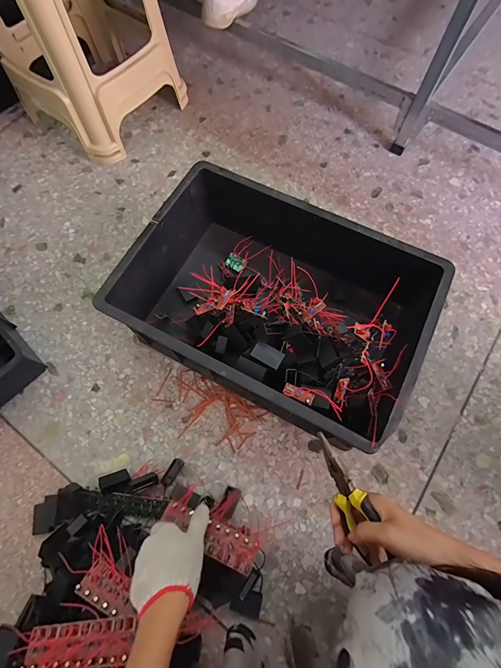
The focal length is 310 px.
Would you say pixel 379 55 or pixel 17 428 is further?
pixel 379 55

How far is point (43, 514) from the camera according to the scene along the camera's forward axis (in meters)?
0.549

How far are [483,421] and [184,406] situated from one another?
0.590 metres

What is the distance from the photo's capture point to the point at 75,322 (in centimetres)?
69.8

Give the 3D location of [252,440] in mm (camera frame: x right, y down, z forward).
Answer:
(4, 208, 608)

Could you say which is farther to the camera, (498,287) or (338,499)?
(498,287)

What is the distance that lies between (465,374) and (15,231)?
1.103 m

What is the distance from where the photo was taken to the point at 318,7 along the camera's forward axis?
1101mm

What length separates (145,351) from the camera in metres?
0.670

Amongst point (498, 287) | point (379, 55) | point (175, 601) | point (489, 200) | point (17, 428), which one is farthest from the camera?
point (379, 55)

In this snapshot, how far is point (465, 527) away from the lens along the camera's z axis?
1.810ft

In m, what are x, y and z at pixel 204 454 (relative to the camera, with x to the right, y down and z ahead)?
(-0.087, 0.231, 0.596)

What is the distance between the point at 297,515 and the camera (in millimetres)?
562

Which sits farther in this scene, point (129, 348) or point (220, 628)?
point (129, 348)

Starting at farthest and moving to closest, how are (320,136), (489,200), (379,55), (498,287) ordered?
(379,55)
(320,136)
(489,200)
(498,287)

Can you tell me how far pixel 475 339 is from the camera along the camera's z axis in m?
0.667

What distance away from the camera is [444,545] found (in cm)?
32.2

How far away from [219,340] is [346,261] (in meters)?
0.320

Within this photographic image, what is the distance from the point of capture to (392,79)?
38.08 inches

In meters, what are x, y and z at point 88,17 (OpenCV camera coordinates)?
(-0.468, -0.917, 0.903)

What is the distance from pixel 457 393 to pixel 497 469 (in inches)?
5.85

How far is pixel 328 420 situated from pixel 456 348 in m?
0.400

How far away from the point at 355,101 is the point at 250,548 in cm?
116.8
